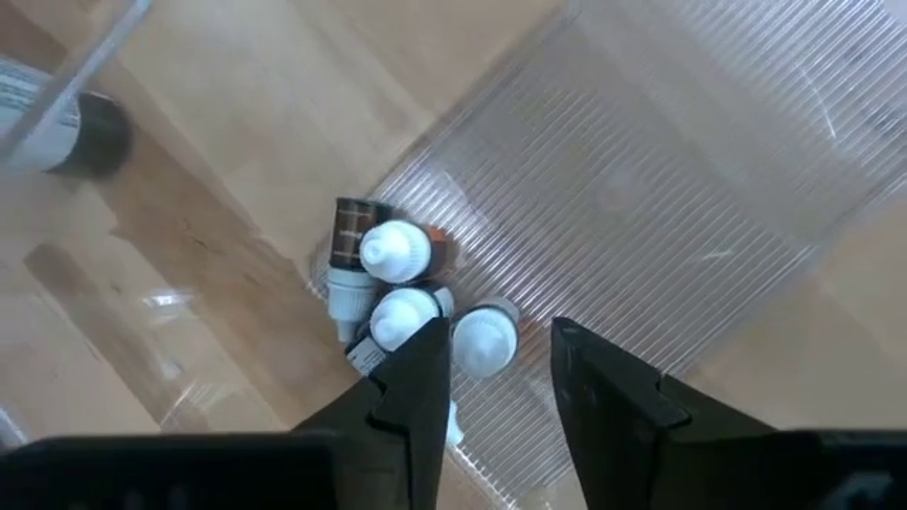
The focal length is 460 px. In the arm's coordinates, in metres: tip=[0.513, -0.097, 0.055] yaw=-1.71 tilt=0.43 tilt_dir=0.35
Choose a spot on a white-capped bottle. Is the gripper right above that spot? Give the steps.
White-capped bottle: pixel (486, 332)
Going straight down, the gripper lands at: (516, 319)
Offset right in the image ≈ -0.008 m
Offset up in the image ≈ -0.003 m
Image right, in the arm's axes = (cos(yaw), sin(yaw)) = (cos(-1.71), sin(-1.71)) = (-0.139, -0.990)
Image up, in the arm's axes = (-sin(yaw), cos(yaw)) = (0.990, -0.139)
Move = offset right × image right + offset up × image up = -0.008 × (-0.139, -0.990) + (-0.003) × (0.990, -0.139) = (-0.002, 0.008) m
Goal = tip + move = (0.513, -0.097) + (-0.002, 0.008) = (0.511, -0.089) m
Distance to move = √((-0.002)² + 0.008²) = 0.008 m
Lined up (within 0.02 m)? 0.008 < 0.02, so yes
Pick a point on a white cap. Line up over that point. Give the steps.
White cap: pixel (394, 248)
Going straight down, the gripper lands at: (516, 319)
Offset right in the image ≈ -0.032 m
Offset up in the image ≈ 0.022 m
Image right, in the arm's axes = (cos(yaw), sin(yaw)) = (cos(-1.71), sin(-1.71)) = (-0.139, -0.990)
Image up, in the arm's axes = (-sin(yaw), cos(yaw)) = (0.990, -0.139)
Move = offset right × image right + offset up × image up = -0.032 × (-0.139, -0.990) + 0.022 × (0.990, -0.139) = (0.026, 0.029) m
Goal = tip + move = (0.513, -0.097) + (0.026, 0.029) = (0.539, -0.068) m
Distance to move = √(0.026² + 0.029²) = 0.039 m
Lined up before the move (within 0.02 m)? 0.039 ≥ 0.02, so no
